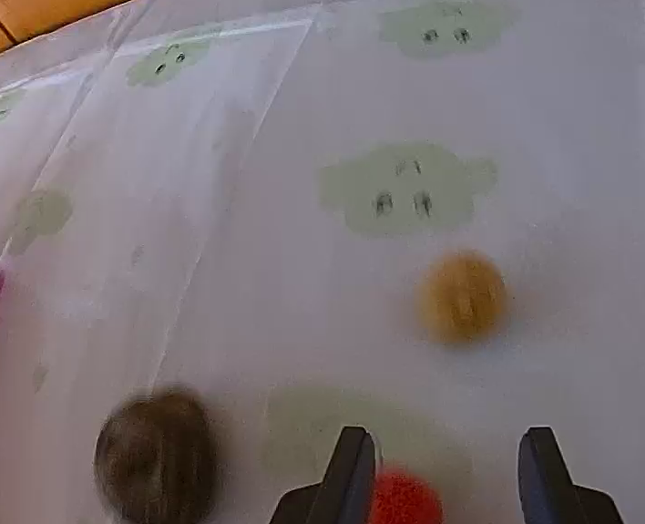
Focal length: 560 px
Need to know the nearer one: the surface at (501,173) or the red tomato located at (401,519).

the red tomato located at (401,519)

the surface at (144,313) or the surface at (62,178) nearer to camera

the surface at (144,313)

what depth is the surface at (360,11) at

approximately 0.271 m

